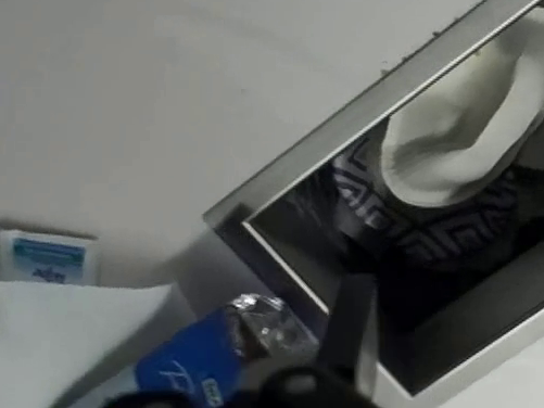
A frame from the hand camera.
From where this photo was taken, how far away is the trash chute located at (410,80)?
[A] 1836 mm
[B] 422 mm
[C] 880 mm
B
So which is further, the blue packet located at (185,364) or the point at (530,272)?
[A] the point at (530,272)
[B] the blue packet located at (185,364)
A
dist the trash chute located at (410,80) to the blue packet located at (185,364)?
[A] 377 mm
[B] 191 mm
[C] 744 mm
[D] 97 mm
B
Not the pixel distance, the real one: how far is the point at (114,53) from the point at (330,213)?
[A] 271 mm
[B] 69 mm
[C] 35 mm
[D] 137 mm
A
